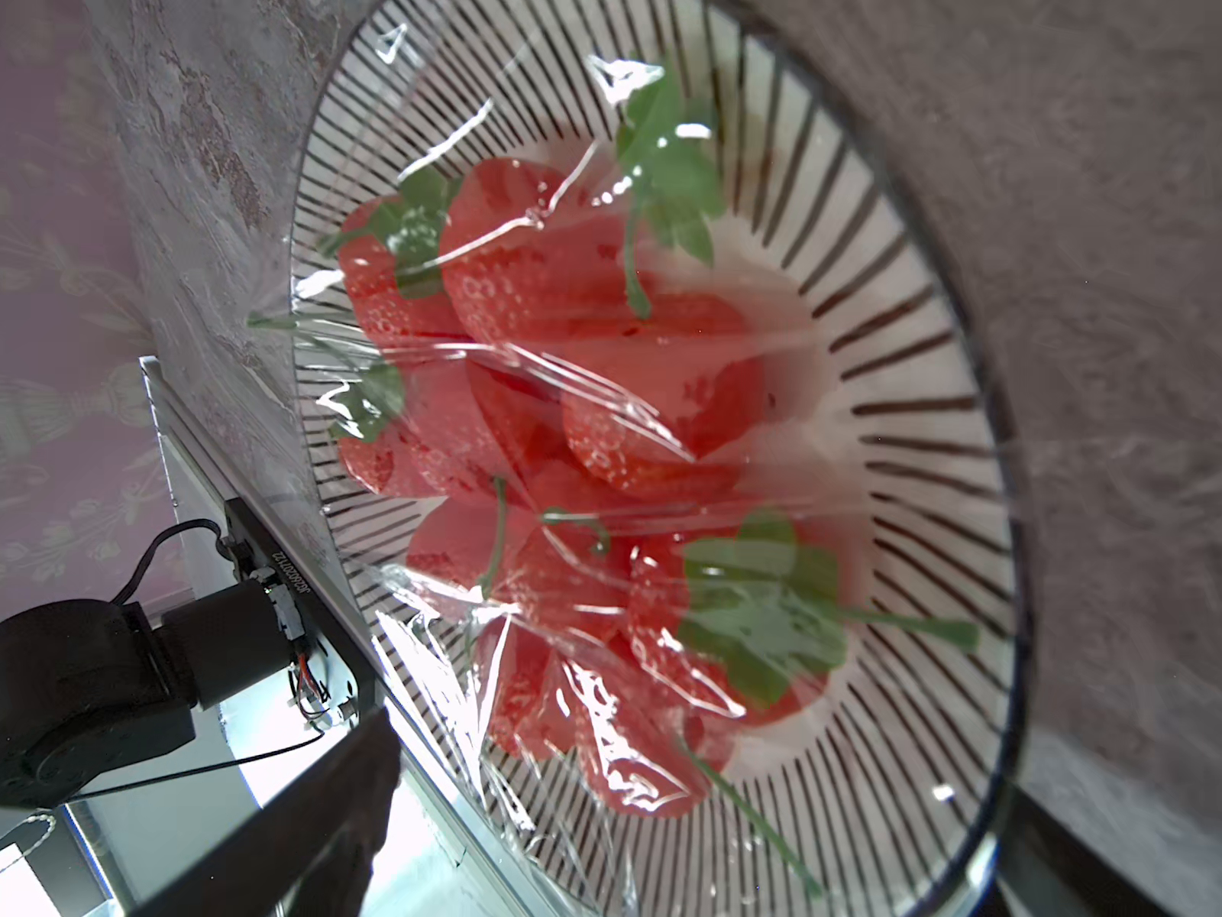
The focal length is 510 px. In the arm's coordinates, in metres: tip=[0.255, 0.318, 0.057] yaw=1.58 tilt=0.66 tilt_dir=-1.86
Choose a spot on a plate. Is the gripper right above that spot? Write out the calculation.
Plate: at (883, 804)
Going straight down, the gripper lands at: (755, 618)
Gap right in the image ≈ 0.036 m
Gap up in the image ≈ -0.021 m
Image right, in the arm's axes = (cos(yaw), sin(yaw)) = (cos(1.58), sin(1.58)) = (-0.009, 1.000)
Image up, in the arm's axes = (-sin(yaw), cos(yaw)) = (-1.000, -0.009)
Move = gap right * image right + gap up * image up = 0.036 * (-0.009, 1.000) + (-0.021) * (-1.000, -0.009) = (0.021, 0.036) m
New position = tip + move = (0.255, 0.318) + (0.021, 0.036) = (0.276, 0.354) m
Distance to move = sqrt(0.021^2 + 0.036^2) = 0.042 m
Lined up (within 0.02 m)? 0.042 >= 0.02, so no
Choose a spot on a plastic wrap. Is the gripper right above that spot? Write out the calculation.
Plastic wrap: at (649, 418)
Going straight down, the gripper lands at: (755, 618)
Gap right in the image ≈ -0.007 m
Gap up in the image ≈ 0.055 m
Image right, in the arm's axes = (cos(yaw), sin(yaw)) = (cos(1.58), sin(1.58)) = (-0.009, 1.000)
Image up, in the arm's axes = (-sin(yaw), cos(yaw)) = (-1.000, -0.009)
Move = gap right * image right + gap up * image up = -0.007 * (-0.009, 1.000) + 0.055 * (-1.000, -0.009) = (-0.055, -0.007) m
New position = tip + move = (0.255, 0.318) + (-0.055, -0.007) = (0.200, 0.311) m
Distance to move = sqrt((-0.055)^2 + (-0.007)^2) = 0.055 m
Lined up (within 0.02 m)? 0.055 >= 0.02, so no
